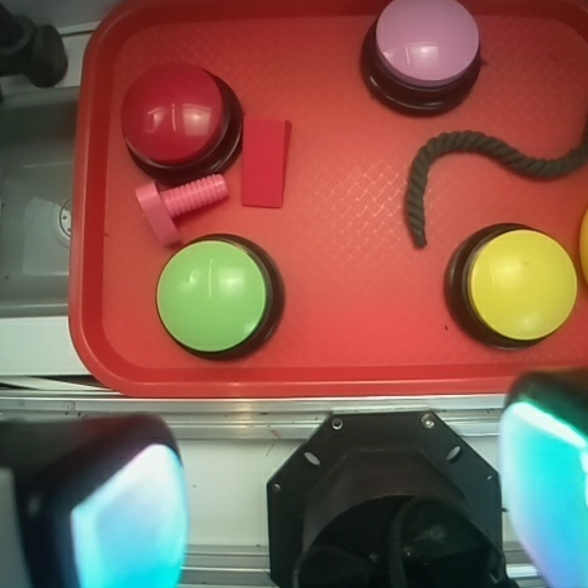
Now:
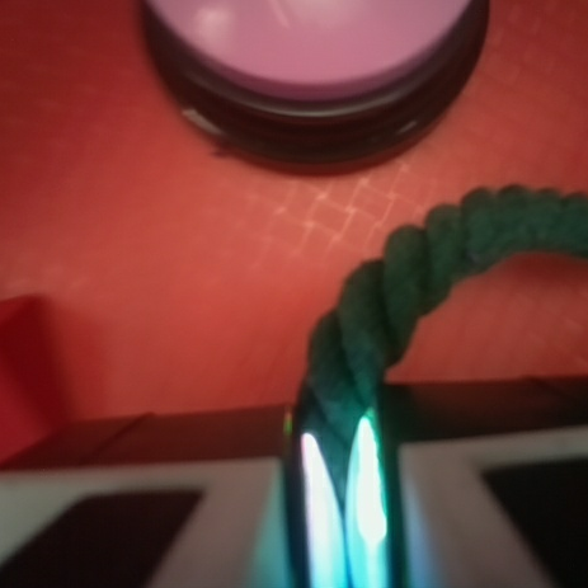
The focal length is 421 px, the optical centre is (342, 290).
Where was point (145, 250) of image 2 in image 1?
[335, 120]
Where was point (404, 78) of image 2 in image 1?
[441, 86]
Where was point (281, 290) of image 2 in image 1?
[378, 148]
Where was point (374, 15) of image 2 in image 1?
[436, 65]
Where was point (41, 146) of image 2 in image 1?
[310, 74]
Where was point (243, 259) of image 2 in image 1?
[368, 134]
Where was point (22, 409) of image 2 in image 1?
[283, 149]
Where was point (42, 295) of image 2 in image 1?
[292, 123]
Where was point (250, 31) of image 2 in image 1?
[401, 59]
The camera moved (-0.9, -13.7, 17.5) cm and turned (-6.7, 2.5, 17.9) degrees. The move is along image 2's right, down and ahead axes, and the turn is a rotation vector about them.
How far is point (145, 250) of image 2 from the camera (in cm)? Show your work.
Same point in image 1: (335, 120)
Lens distortion: small
Corrected for the turn = (335, 120) rotated by (6.7, -2.5, -17.9) degrees = (253, 74)
Shift in y = 74 − 250 = -176 px
Pixels from centre = 74 − 290 = -216 px
Depth = (focal length × move down − pixels from centre × move ahead) / shift = (421 × (-13.7) − (-216) × 17.5) / (-176) = (-5767.7 − (-3780)) / (-176) = -1987.7 / (-176) = 11.3 cm
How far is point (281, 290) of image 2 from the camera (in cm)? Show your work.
Same point in image 1: (378, 148)
Lens distortion: small
Corrected for the turn = (378, 148) rotated by (6.7, -2.5, -17.9) degrees = (306, 90)
Shift in y = 90 − 290 = -200 px
Pixels from centre = 90 − 290 = -200 px
Depth = (focal length × move down − pixels from centre × move ahead) / shift = (421 × (-13.7) − (-200) × 17.5) / (-200) = (-5767.7 − (-3500)) / (-200) = -2267.7 / (-200) = 11.3 cm
